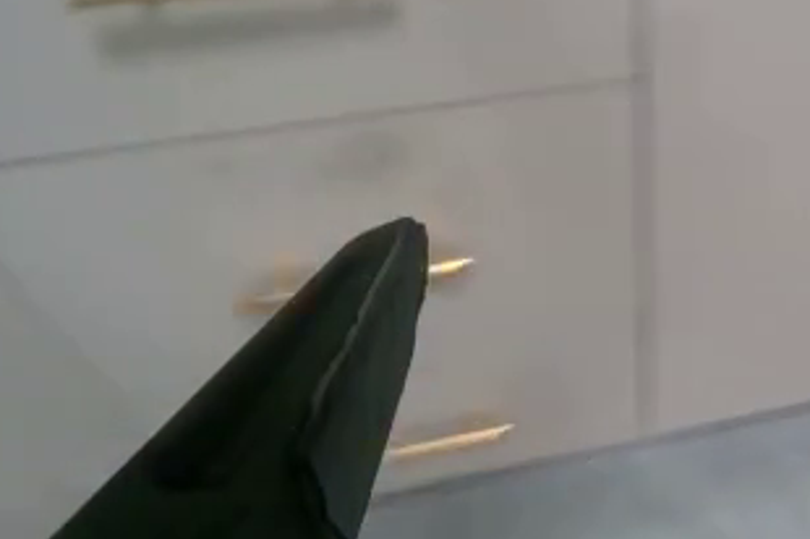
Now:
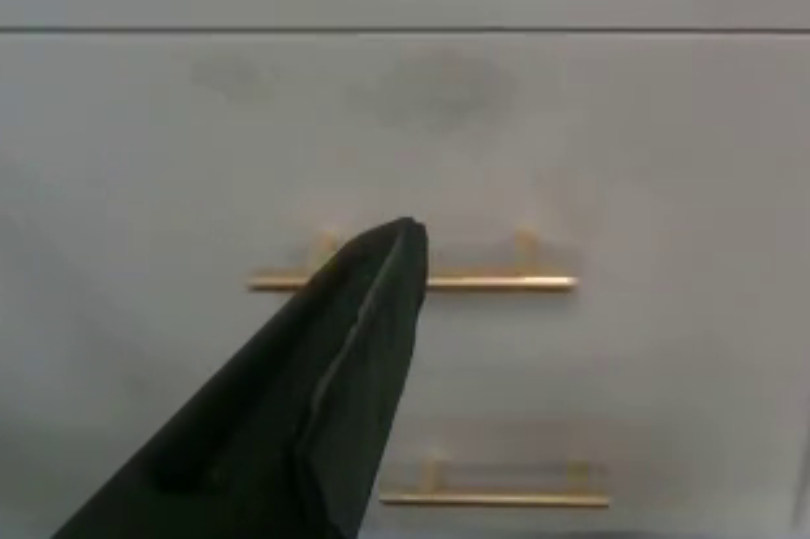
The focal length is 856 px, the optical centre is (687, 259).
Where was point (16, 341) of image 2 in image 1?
[19, 401]
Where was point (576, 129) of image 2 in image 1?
[451, 168]
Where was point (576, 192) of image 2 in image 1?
[454, 209]
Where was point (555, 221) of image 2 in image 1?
[442, 231]
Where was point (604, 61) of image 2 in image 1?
[465, 123]
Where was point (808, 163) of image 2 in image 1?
[601, 166]
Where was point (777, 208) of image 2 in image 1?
[586, 198]
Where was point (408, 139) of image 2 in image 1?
[339, 192]
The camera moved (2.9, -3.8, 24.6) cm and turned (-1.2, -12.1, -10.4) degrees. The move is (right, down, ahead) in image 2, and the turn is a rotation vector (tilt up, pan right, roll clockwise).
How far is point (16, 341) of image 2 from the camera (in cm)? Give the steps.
Same point in image 1: (19, 401)
Lens distortion: small
Corrected for the turn = (19, 401) rotated by (1.2, 12.1, 10.4) degrees = (262, 274)
Disparity in x = 262 - 16 = 246 px
Pixels from centre = 262 - 687 = -425 px
Depth = (focal length * move right - pixels from centre * move ahead) / disparity = (856 * 2.9 - (-425) * 24.6) / 246 = (2482.4 - (-10455)) / 246 = 12937.4 / 246 = 52.6 cm
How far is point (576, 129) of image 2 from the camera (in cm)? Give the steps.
Same point in image 1: (451, 168)
Lens distortion: small
Corrected for the turn = (451, 168) rotated by (1.2, 12.1, 10.4) degrees = (657, 129)
Disparity in x = 657 - 576 = 81 px
Pixels from centre = 657 - 687 = -30 px
Depth = (focal length * move right - pixels from centre * move ahead) / disparity = (856 * 2.9 - (-30) * 24.6) / 81 = (2482.4 - (-738)) / 81 = 3220.4 / 81 = 39.8 cm
